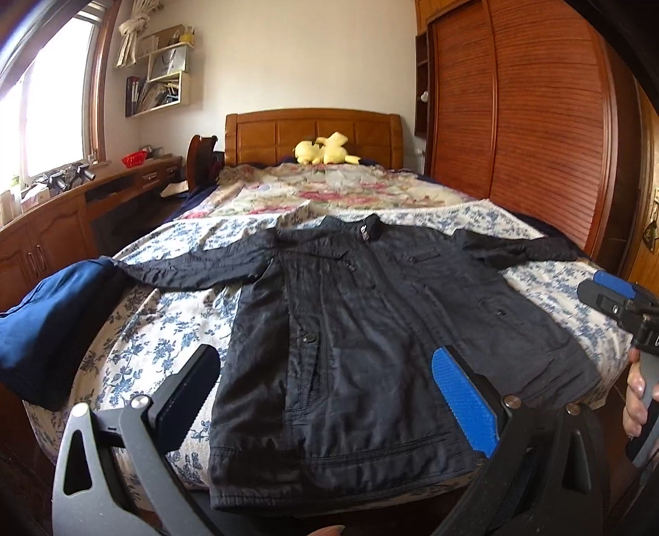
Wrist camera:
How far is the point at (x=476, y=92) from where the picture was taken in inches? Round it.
39 inches
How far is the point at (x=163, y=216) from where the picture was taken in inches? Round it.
43 inches
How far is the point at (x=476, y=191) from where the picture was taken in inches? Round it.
48 inches
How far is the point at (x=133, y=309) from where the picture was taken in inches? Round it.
14 inches
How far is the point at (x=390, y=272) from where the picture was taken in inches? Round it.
19 inches
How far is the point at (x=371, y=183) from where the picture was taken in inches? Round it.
58 inches
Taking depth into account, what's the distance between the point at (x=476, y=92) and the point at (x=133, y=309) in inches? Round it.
70 inches
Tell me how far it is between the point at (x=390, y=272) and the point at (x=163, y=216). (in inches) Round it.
46 inches
